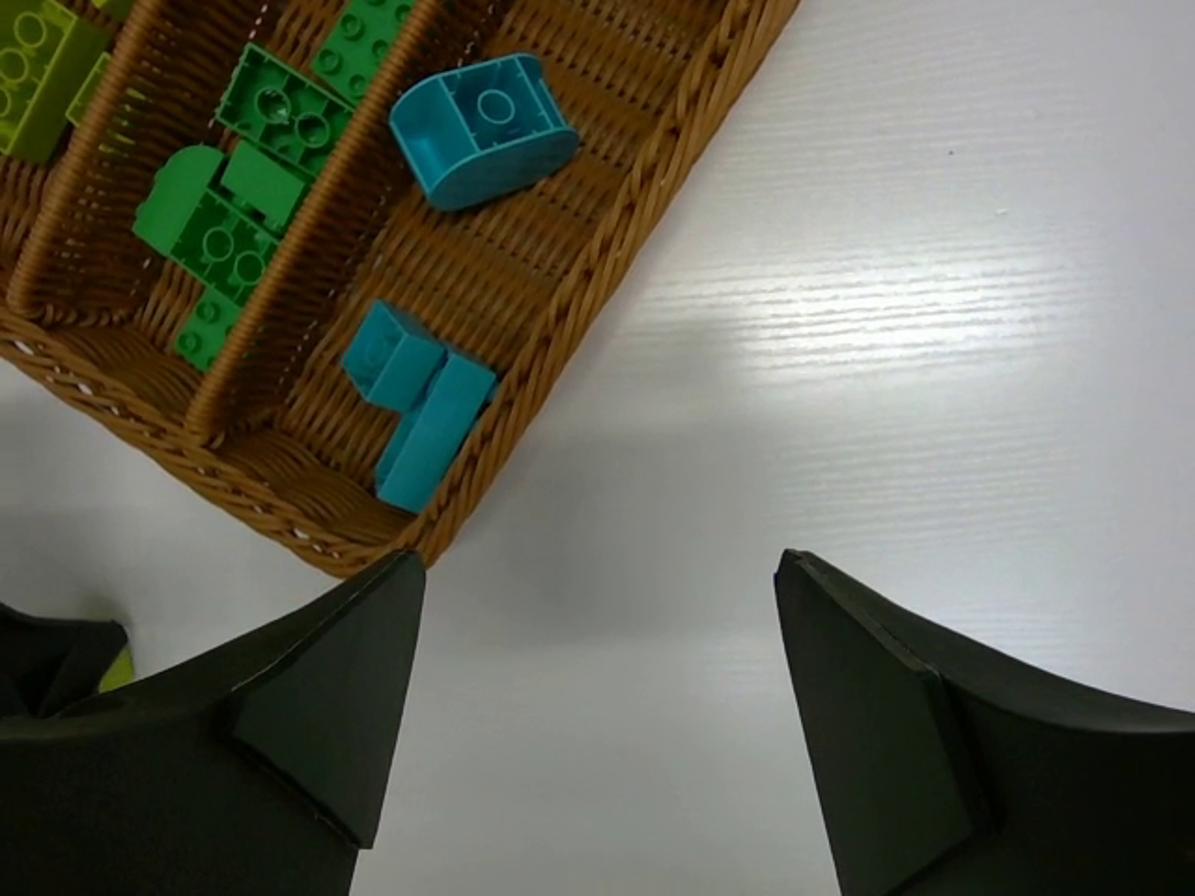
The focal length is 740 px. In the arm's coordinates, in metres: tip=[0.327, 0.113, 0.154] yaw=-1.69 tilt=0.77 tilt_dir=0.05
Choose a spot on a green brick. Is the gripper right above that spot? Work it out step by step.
Green brick: pixel (51, 47)
Where the gripper would land: (664, 467)
Gap right in the picture ≈ -0.242 m
Gap up in the picture ≈ 0.171 m
Picture right, in the arm's axes = (cos(yaw), sin(yaw)) = (cos(-1.69), sin(-1.69)) = (-0.119, -0.993)
Picture up, in the arm's axes = (-sin(yaw), cos(yaw)) = (0.993, -0.119)
Move = gap right × picture right + gap up × picture up = -0.242 × (-0.119, -0.993) + 0.171 × (0.993, -0.119) = (0.199, 0.220) m
New position = tip + move = (0.327, 0.113) + (0.199, 0.220) = (0.526, 0.333) m
Distance to move = √(0.199² + 0.220²) = 0.297 m
Lined up (within 0.02 m)? 0.297 ≥ 0.02, so no
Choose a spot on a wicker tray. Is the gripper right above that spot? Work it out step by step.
Wicker tray: pixel (271, 437)
Where the gripper would land: (664, 467)
Gap right in the picture ≈ -0.167 m
Gap up in the picture ≈ 0.014 m
Picture right, in the arm's axes = (cos(yaw), sin(yaw)) = (cos(-1.69), sin(-1.69)) = (-0.119, -0.993)
Picture up, in the arm's axes = (-sin(yaw), cos(yaw)) = (0.993, -0.119)
Move = gap right × picture right + gap up × picture up = -0.167 × (-0.119, -0.993) + 0.014 × (0.993, -0.119) = (0.034, 0.164) m
New position = tip + move = (0.327, 0.113) + (0.034, 0.164) = (0.361, 0.277) m
Distance to move = √(0.034² + 0.164²) = 0.167 m
Lined up (within 0.02 m)? 0.167 ≥ 0.02, so no
